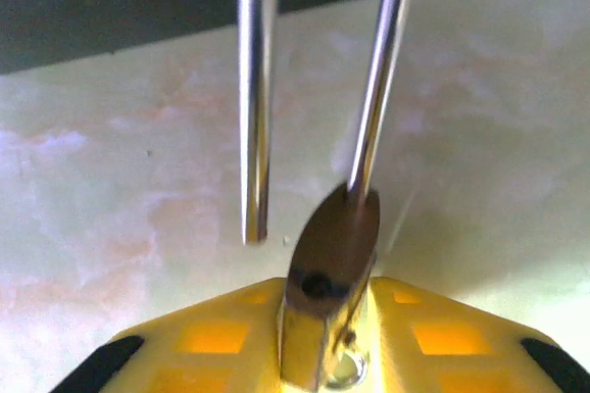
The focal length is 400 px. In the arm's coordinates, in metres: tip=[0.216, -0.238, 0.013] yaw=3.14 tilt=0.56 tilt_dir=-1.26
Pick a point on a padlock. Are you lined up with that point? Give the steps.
Padlock: pixel (330, 276)
Going straight down, the gripper lands at: (329, 273)
Offset right in the image ≈ 0.005 m
Offset up in the image ≈ 0.005 m
Image right, in the arm's axes = (cos(yaw), sin(yaw)) = (cos(3.14), sin(3.14)) = (-1.000, 0.002)
Image up, in the arm's axes = (-sin(yaw), cos(yaw)) = (-0.002, -1.000)
Move = offset right × image right + offset up × image up = 0.005 × (-1.000, 0.002) + 0.005 × (-0.002, -1.000) = (-0.005, -0.005) m
Goal = tip + move = (0.216, -0.238) + (-0.005, -0.005) = (0.211, -0.243) m
Length of the move = √((-0.005)² + (-0.005)²) = 0.007 m
Lined up (within 0.02 m)? 0.007 < 0.02, so yes
